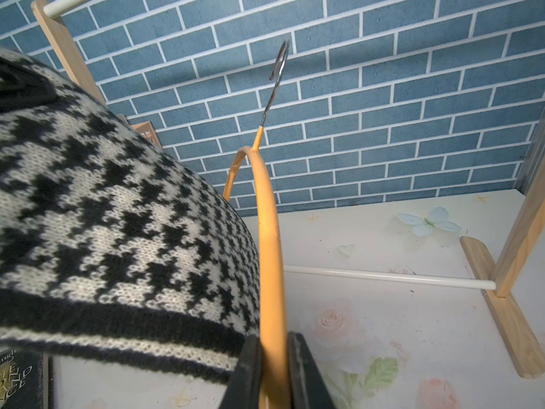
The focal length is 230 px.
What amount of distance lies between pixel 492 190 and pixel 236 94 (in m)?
0.665

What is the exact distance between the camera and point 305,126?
21.58 inches

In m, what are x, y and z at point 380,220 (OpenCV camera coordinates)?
(0.255, 0.035, 0.545)

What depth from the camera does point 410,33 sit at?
0.440 m

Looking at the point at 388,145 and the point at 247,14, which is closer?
the point at 247,14

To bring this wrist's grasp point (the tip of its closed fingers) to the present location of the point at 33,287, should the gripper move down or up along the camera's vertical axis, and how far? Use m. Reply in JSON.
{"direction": "up", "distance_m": 0.020}

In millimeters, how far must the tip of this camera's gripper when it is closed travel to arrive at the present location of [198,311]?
47

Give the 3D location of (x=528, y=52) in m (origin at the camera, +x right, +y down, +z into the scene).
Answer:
(0.470, -0.261, 0.437)

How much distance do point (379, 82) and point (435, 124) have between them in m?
0.157

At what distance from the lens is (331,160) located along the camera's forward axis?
58.2 cm

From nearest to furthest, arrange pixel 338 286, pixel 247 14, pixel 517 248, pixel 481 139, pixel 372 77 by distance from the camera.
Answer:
pixel 517 248 → pixel 338 286 → pixel 247 14 → pixel 372 77 → pixel 481 139

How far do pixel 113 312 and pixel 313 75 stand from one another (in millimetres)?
515

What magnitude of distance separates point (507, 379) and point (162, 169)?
1.445 feet

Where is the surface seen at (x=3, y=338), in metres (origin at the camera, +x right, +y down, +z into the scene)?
(-0.106, 0.049, 0.087)

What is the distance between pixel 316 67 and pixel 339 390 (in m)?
0.525

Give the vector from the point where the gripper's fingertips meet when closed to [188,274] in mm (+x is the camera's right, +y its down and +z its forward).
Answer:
(-47, -16, 36)

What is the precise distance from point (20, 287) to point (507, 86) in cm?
72.6

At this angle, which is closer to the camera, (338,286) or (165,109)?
(338,286)

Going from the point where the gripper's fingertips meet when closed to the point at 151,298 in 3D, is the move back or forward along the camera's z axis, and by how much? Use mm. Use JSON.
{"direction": "forward", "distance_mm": 19}

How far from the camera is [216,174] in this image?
2.118 feet

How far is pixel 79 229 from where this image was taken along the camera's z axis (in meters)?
0.118

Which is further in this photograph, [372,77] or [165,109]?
[165,109]

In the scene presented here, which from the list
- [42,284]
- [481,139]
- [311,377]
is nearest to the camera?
[311,377]

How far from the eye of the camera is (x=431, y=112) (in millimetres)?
504

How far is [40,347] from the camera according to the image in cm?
9.1

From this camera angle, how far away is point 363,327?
354 mm

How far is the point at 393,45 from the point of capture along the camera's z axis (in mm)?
451
